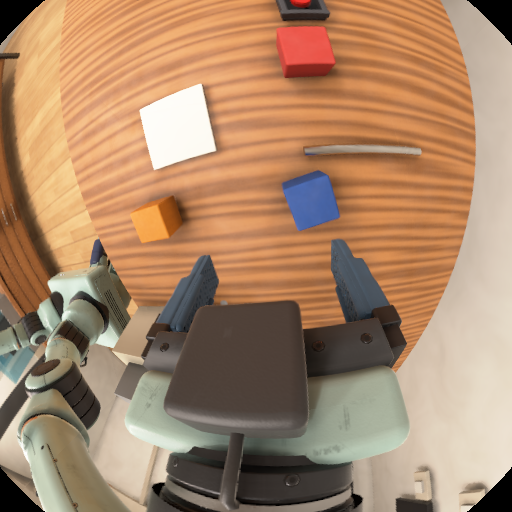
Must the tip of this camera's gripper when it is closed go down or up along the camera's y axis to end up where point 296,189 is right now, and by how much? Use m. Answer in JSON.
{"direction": "up", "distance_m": 0.079}

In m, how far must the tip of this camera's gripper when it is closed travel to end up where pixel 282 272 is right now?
0.178

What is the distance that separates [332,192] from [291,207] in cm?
5.1

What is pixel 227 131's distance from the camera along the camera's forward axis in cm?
22.3

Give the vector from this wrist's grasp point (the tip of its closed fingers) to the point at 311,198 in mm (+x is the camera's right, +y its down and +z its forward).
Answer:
(51, -70, 58)

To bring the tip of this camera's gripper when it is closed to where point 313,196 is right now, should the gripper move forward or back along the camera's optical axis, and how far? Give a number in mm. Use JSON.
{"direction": "forward", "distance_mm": 57}

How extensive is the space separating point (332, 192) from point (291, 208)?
52 millimetres

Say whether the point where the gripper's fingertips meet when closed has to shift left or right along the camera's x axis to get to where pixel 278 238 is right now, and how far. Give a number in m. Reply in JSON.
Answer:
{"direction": "right", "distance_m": 0.022}

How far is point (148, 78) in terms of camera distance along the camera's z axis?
0.578 feet

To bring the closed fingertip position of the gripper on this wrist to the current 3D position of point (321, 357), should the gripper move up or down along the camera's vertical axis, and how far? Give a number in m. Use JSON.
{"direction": "down", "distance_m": 0.029}

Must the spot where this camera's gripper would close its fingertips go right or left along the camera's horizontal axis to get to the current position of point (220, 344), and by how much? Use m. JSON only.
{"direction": "left", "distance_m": 0.021}

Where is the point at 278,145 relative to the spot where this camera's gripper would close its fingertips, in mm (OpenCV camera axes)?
(17, -147, 71)

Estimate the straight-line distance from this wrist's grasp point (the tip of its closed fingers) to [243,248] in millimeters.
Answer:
160

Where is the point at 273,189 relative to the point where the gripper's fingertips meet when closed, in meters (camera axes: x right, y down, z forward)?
(0.011, -0.095, 0.103)

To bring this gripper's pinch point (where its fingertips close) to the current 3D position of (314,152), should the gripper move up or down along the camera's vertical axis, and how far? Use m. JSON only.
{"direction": "up", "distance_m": 0.133}

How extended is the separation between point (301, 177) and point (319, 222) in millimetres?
62

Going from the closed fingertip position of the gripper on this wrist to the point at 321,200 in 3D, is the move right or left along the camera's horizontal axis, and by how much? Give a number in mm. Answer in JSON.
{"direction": "right", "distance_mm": 63}

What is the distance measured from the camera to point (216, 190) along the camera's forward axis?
26.7cm

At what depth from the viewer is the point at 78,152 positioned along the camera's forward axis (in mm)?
231

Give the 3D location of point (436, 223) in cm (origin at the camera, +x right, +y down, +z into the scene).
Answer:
(32.4, -5.8, 25.2)
